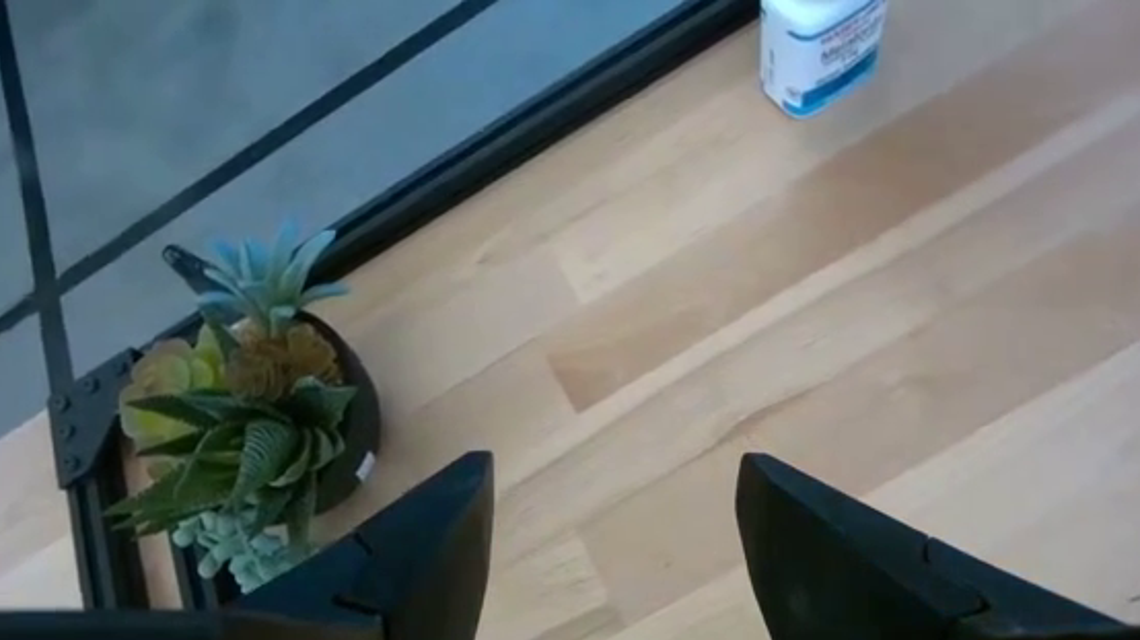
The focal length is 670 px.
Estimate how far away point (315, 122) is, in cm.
162.5
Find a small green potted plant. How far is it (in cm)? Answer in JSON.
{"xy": [250, 404], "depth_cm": 25.0}
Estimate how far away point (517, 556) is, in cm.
30.2
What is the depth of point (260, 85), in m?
1.747
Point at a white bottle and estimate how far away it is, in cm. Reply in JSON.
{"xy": [822, 33], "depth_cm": 28.8}
